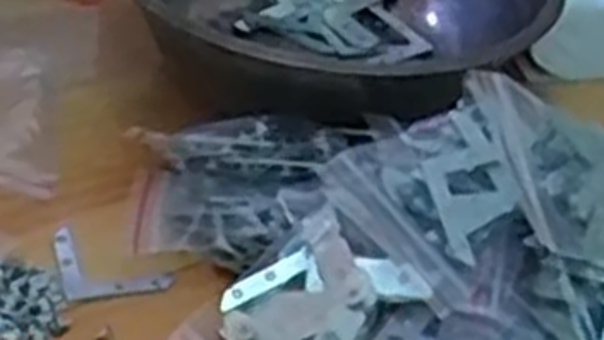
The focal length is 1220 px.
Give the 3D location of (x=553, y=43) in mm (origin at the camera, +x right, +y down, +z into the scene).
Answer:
(127, -64, 619)

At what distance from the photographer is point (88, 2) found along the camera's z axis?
0.633 meters

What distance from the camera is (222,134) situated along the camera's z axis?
50.4 centimetres

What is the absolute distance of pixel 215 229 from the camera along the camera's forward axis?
1.554ft

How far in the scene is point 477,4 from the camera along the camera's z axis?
614 mm

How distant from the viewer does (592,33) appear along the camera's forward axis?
624mm

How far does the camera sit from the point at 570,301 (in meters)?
0.456

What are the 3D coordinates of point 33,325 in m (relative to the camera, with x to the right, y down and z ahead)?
(-0.097, 0.056, 0.439)

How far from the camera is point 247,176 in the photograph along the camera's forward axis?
0.498 metres

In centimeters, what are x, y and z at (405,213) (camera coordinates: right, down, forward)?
(3.9, 1.6, 45.7)

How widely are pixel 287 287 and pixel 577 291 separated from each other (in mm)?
111

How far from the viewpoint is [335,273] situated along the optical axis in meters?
0.447

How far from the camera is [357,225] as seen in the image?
1.511ft
